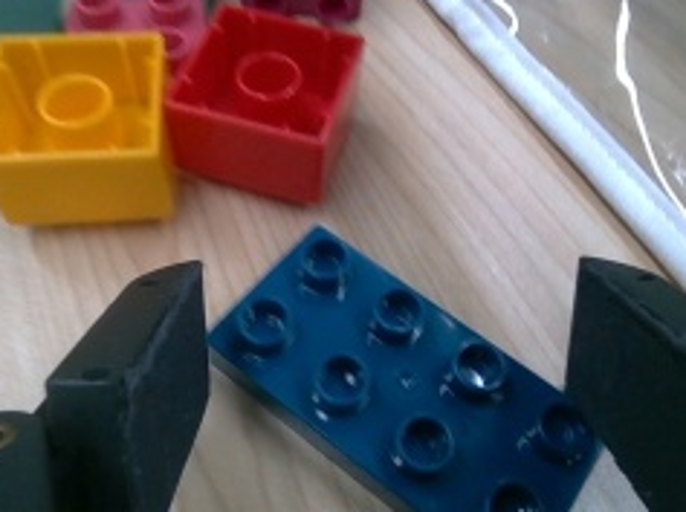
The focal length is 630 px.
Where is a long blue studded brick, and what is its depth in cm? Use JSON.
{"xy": [458, 438], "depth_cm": 10.2}
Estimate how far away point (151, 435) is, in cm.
6.7
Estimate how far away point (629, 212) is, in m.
0.135
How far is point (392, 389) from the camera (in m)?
0.106
